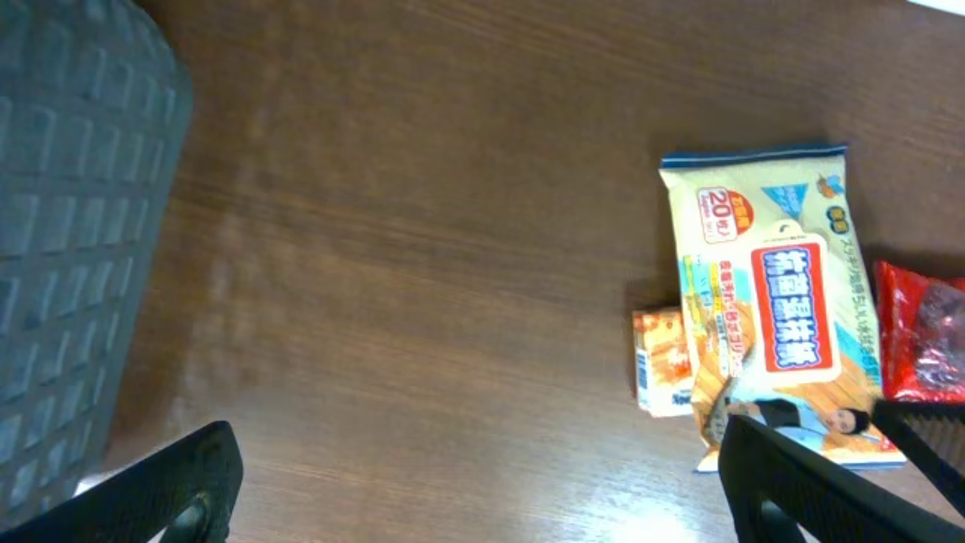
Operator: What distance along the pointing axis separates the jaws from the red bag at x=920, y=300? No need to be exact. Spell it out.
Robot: Nine inches
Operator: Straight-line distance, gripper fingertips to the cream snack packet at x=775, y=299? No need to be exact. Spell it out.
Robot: Twelve inches
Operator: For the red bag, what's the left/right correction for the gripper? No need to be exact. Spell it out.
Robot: Right twelve inches
